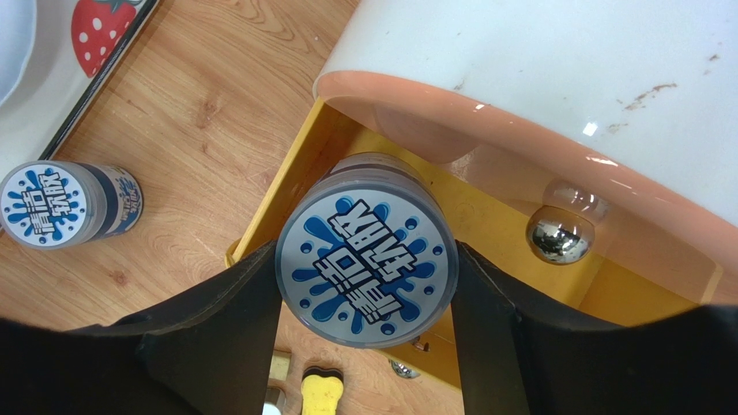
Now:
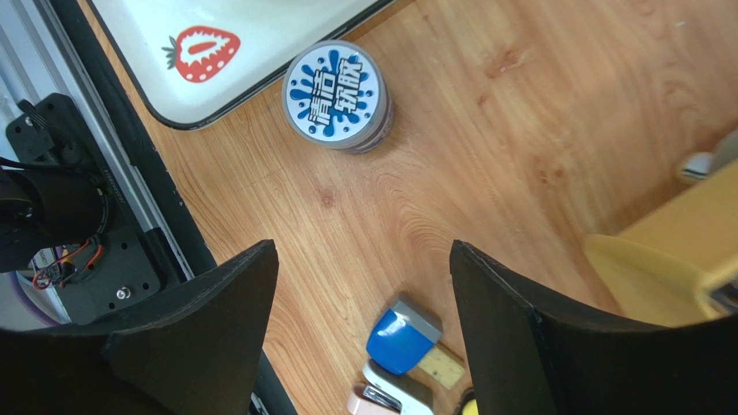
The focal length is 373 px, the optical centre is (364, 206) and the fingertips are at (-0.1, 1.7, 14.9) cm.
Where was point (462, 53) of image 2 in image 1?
[171, 118]
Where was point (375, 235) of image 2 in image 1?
[173, 288]
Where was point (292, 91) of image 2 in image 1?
[9, 217]
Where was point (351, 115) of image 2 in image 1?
[69, 215]
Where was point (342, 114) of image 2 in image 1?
[62, 218]
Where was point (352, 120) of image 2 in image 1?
[72, 219]
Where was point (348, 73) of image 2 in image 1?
[50, 184]
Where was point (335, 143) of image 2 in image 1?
[69, 241]
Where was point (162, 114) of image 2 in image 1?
out of view
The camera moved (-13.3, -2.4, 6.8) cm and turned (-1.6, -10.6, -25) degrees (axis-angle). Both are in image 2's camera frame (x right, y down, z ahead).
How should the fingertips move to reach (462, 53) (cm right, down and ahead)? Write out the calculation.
In image 1: (171, 118)
Lens distortion: small
With the camera's turn undone = (171, 118) rotated by (1.6, 10.6, 25) degrees = (301, 58)
Disparity in x = 301 − 462 = -161 px
Pixels from centre = 301 − 364 = -63 px
Depth = (focal length × move right − pixels from centre × move ahead) / disparity = (373 × (-13.3) − (-63) × 6.8) / (-161) = (-4960.9 − (-428.4)) / (-161) = -4532.5 / (-161) = 28.2 cm
Right of the camera = (x − centre x) × depth / focal length = (462 − 364) × 28.2 / 373 = 7.4 cm
Down from the camera = (y − centre y) × depth / focal length = (53 − 206) × 28.2 / 373 = -11.6 cm
From the fingertips = (right, down, depth) − fingertips = (7.4, -11.6, 28.2) − (-0.1, 1.7, 14.9) = (7.5, -13.3, 13.3) cm
Between the fingers? no
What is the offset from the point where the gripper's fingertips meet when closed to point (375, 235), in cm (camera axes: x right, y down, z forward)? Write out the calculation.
In image 1: (173, 288)
Lens distortion: small
With the camera's turn undone = (173, 288) rotated by (1.6, 10.6, 25) degrees = (239, 204)
Disparity in x = 239 − 375 = -136 px
Pixels from centre = 239 − 364 = -125 px
Depth = (focal length × move right − pixels from centre × move ahead) / disparity = (373 × (-13.3) − (-125) × 6.8) / (-136) = (-4960.9 − (-850)) / (-136) = -4110.9 / (-136) = 30.2 cm
Right of the camera = (x − centre x) × depth / focal length = (375 − 364) × 30.2 / 373 = 0.9 cm
Down from the camera = (y − centre y) × depth / focal length = (235 − 206) × 30.2 / 373 = 2.3 cm
From the fingertips = (right, down, depth) − fingertips = (0.9, 2.3, 30.2) − (-0.1, 1.7, 14.9) = (1.0, 0.6, 15.3) cm
Between the fingers? no
